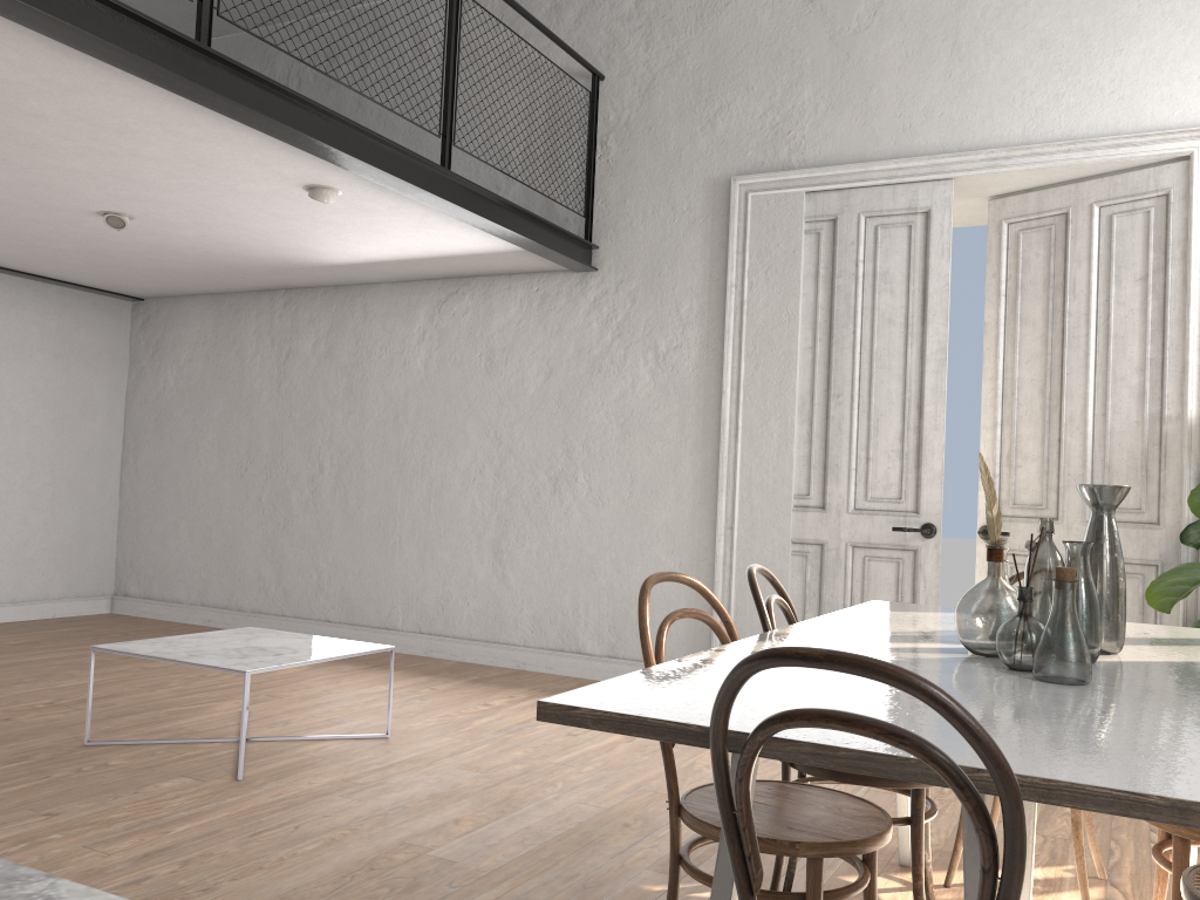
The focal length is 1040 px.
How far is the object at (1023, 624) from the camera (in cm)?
206.2
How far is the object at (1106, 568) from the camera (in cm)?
239.7
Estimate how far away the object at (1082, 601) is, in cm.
222.5
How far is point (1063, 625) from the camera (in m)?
1.89
